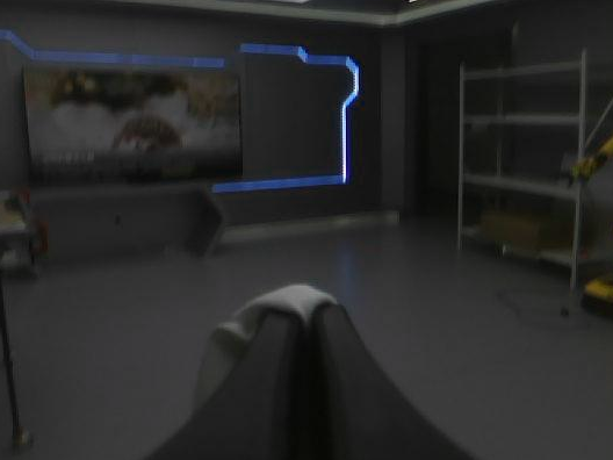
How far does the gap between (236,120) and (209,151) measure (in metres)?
0.343

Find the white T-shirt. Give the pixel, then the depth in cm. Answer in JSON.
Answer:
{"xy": [274, 306], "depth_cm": 11.4}

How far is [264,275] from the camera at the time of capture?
3.893 metres

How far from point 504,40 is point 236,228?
270.4 cm

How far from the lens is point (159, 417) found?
217.6 cm

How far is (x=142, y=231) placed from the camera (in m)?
4.371

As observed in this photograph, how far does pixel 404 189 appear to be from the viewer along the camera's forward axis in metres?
5.486

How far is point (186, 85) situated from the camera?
4.367 meters

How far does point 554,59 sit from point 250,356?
4.721 metres

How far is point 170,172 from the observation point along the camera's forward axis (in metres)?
4.391

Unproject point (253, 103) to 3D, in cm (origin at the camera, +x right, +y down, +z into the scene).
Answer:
(-43.9, -104.9, 470.9)

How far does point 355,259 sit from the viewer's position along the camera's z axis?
4.278 meters

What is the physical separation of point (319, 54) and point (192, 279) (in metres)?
2.374

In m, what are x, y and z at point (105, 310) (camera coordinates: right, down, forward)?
(-1.125, 0.449, 3.257)

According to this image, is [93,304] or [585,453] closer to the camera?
[585,453]

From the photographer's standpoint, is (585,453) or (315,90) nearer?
(585,453)

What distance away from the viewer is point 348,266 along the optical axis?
410.7 cm

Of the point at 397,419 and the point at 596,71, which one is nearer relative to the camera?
the point at 397,419
